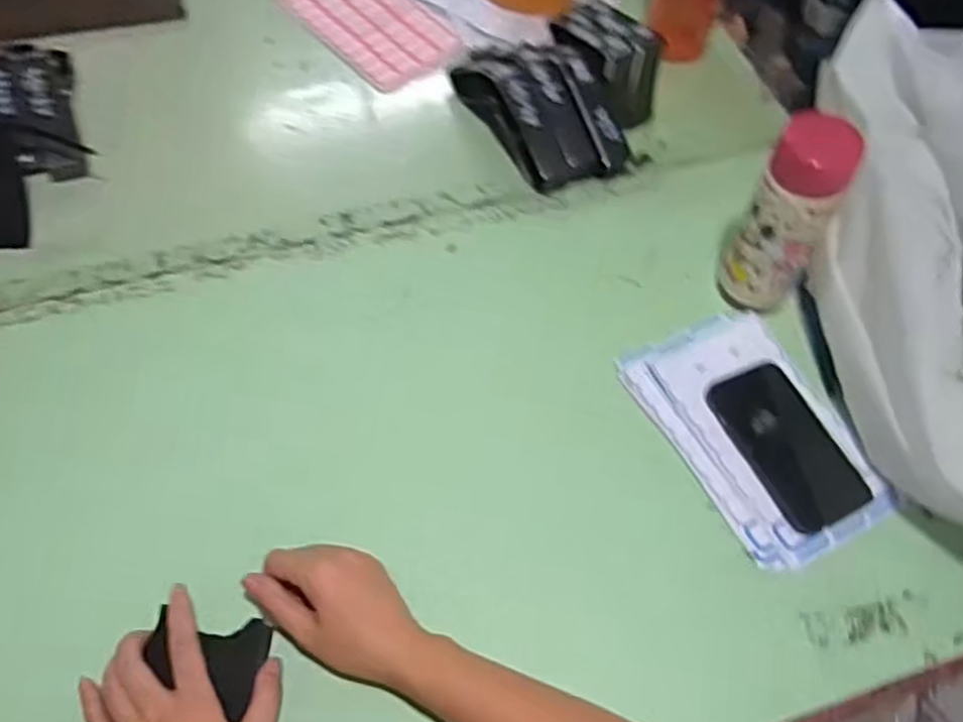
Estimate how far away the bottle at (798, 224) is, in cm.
63.3
